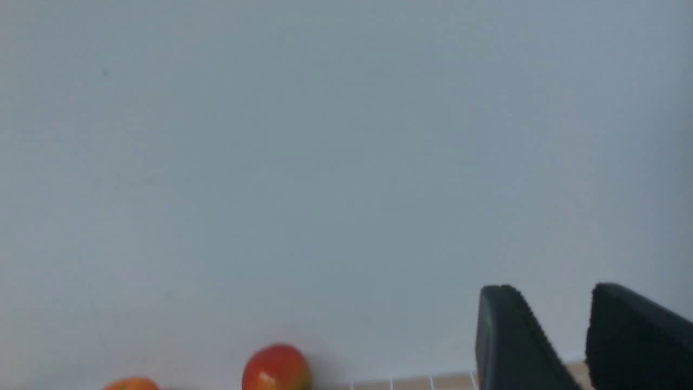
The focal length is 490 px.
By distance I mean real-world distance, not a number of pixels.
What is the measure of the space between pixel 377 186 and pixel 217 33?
234 mm

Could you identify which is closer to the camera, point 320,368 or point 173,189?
point 173,189

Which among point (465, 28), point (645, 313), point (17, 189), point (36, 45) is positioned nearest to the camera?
point (645, 313)

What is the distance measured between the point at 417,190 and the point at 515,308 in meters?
0.455

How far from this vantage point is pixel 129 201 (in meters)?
0.571

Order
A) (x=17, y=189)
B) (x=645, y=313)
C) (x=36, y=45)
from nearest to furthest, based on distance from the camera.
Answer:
(x=645, y=313) → (x=36, y=45) → (x=17, y=189)

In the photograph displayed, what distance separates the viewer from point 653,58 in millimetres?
495

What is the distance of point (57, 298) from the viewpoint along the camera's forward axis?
602mm

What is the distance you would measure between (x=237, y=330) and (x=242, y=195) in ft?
0.559

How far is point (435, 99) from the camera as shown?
0.520 m

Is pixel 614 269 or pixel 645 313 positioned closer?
pixel 645 313

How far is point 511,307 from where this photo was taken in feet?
0.312

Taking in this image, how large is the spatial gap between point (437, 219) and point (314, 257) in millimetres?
150

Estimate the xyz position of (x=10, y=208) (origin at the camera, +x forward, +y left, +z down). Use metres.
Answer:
(0.581, 0.409, 0.005)

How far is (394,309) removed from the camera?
23.08 inches

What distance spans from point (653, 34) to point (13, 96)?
68.3 centimetres

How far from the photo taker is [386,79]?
0.518 meters

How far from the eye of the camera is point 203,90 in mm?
536

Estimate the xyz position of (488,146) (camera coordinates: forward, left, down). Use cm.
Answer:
(52.9, -14.1, -6.2)

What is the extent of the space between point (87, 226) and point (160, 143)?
0.447 feet

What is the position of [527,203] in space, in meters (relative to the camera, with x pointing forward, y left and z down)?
(0.542, -0.188, -0.001)

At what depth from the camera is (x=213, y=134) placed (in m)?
0.548
